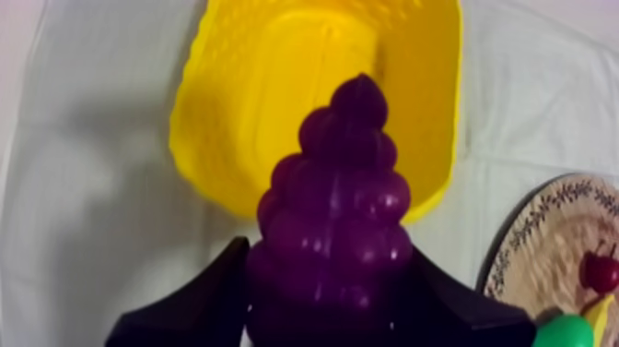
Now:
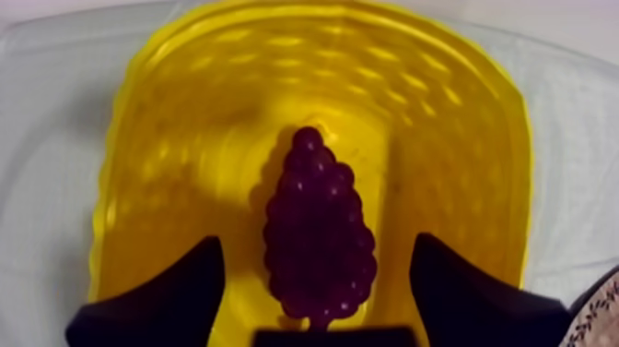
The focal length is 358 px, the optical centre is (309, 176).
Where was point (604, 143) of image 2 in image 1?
[551, 75]
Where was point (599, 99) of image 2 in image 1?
[547, 43]
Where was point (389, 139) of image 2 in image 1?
[377, 41]
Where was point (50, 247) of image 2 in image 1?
[115, 105]
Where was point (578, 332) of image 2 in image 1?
[533, 214]
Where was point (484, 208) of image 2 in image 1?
[434, 59]
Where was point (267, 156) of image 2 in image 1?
[294, 43]
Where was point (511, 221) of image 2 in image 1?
[449, 59]
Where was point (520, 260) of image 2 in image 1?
[455, 76]
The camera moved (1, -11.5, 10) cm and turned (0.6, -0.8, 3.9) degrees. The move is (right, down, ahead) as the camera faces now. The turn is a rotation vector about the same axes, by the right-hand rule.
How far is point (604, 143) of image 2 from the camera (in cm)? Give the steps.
Same point in image 1: (551, 75)
Lens distortion: too large to triangulate
Estimated depth ≈ 26.7 cm
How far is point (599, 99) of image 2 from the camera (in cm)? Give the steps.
Same point in image 1: (547, 43)
Lens distortion: too large to triangulate
Estimated depth ≈ 27.3 cm
